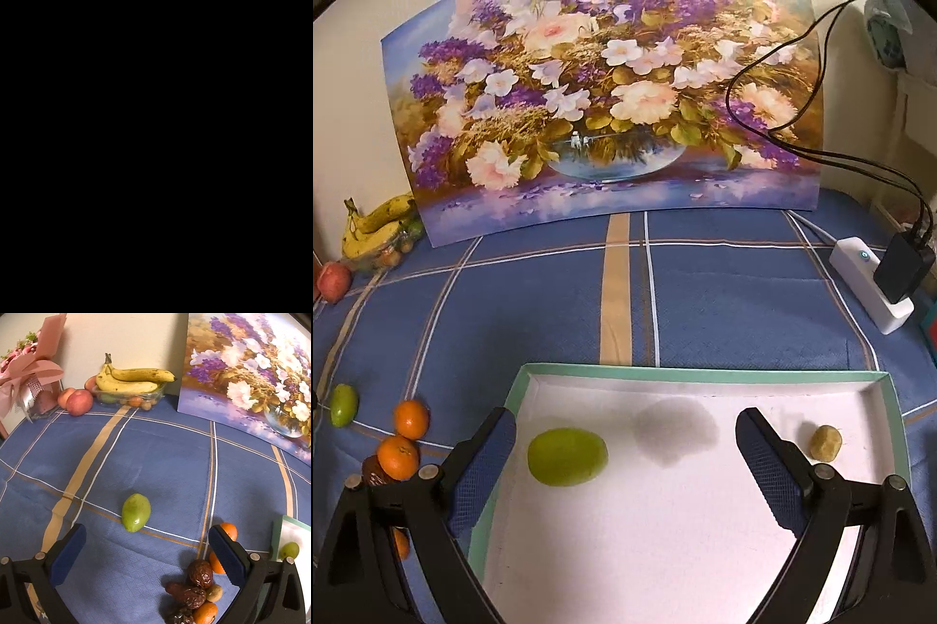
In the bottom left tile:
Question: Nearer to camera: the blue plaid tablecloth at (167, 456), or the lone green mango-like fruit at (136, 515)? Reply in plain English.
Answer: Looks like the lone green mango-like fruit.

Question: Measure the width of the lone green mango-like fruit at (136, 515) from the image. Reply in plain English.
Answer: I'd put it at 3.7 cm.

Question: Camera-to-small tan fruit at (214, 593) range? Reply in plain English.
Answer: Around 13.2 cm.

